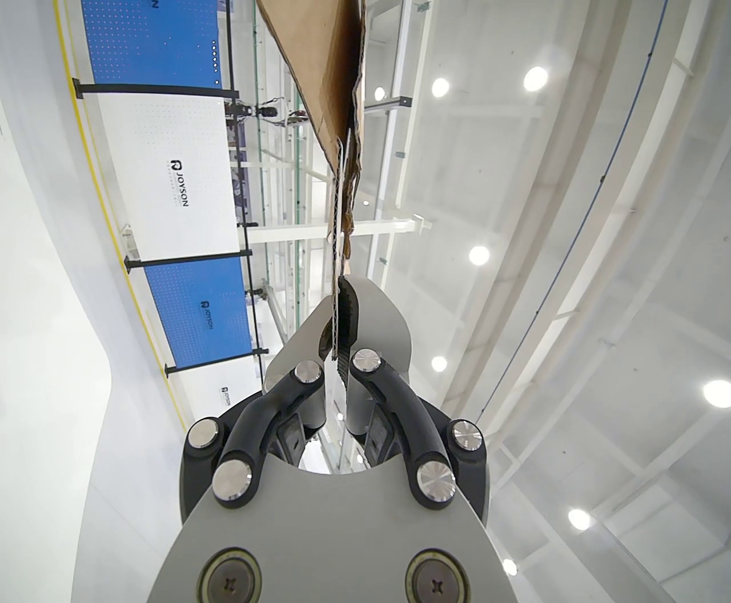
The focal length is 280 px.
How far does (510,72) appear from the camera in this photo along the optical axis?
293.9 cm

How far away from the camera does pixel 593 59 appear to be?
2412 mm

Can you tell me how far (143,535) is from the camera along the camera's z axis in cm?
185.4

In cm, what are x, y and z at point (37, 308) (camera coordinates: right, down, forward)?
(-33.8, 1.5, 28.4)

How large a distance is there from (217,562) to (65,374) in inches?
16.20

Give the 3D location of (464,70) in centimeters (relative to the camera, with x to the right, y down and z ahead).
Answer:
(152.6, -287.7, 328.6)

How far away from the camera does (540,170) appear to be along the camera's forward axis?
3060 mm

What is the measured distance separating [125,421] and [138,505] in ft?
2.043

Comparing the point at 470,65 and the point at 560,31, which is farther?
the point at 470,65

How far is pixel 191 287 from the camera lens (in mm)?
2999

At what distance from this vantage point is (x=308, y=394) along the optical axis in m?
0.082

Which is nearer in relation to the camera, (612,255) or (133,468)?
(133,468)

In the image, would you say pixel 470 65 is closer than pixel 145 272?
No

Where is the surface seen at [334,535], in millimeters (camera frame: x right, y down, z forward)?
(-2, 47, 51)

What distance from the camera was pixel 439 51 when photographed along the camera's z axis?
11.181ft

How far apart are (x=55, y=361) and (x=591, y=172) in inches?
162.69

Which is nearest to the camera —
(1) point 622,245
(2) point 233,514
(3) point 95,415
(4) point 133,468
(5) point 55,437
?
(2) point 233,514

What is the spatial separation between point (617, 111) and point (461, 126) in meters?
1.704

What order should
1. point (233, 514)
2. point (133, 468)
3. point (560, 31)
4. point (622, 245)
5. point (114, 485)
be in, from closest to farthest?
point (233, 514) → point (114, 485) → point (133, 468) → point (560, 31) → point (622, 245)

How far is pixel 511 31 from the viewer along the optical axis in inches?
109.91

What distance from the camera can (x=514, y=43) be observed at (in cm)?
281.4

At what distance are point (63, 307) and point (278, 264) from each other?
5.010 metres

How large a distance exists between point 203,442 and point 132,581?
2.629m
